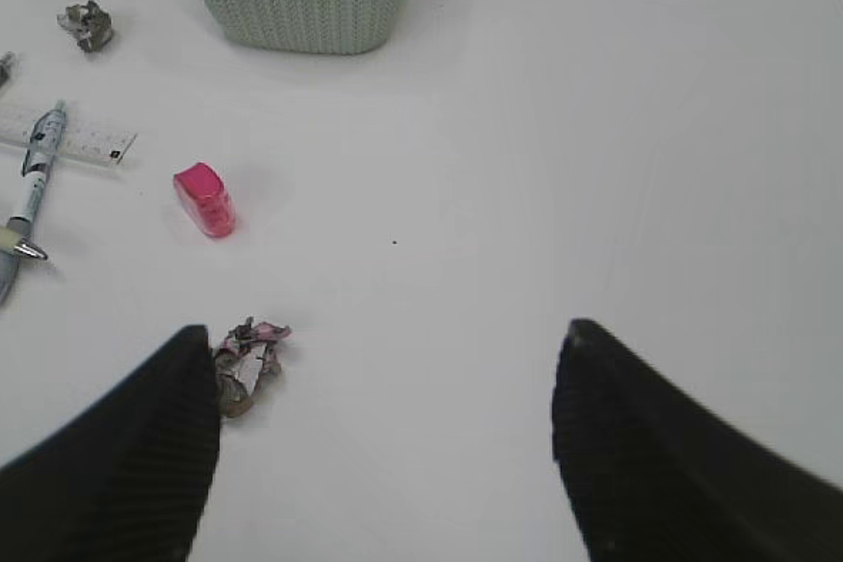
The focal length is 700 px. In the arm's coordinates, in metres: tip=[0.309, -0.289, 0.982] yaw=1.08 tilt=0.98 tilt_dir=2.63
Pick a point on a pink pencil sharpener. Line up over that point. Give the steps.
Pink pencil sharpener: at (203, 198)
Spot straight below the gripper: (358, 522)
Error right in the image ~ -0.084 m
Error up in the image ~ 0.155 m
Image right, in the arm's axes = (cos(yaw), sin(yaw)) = (cos(1.08), sin(1.08)) = (0.471, 0.882)
Image up, in the arm's axes = (-sin(yaw), cos(yaw)) = (-0.882, 0.471)
Move = error right * image right + error up * image up = -0.084 * (0.471, 0.882) + 0.155 * (-0.882, 0.471) = (-0.176, -0.001) m
Goal = tip + move = (0.309, -0.289) + (-0.176, -0.001) = (0.133, -0.290) m
Length of the move = sqrt((-0.176)**2 + (-0.001)**2) = 0.176 m
Lined up to begin with (within 0.02 m)? 0.176 >= 0.02, so no
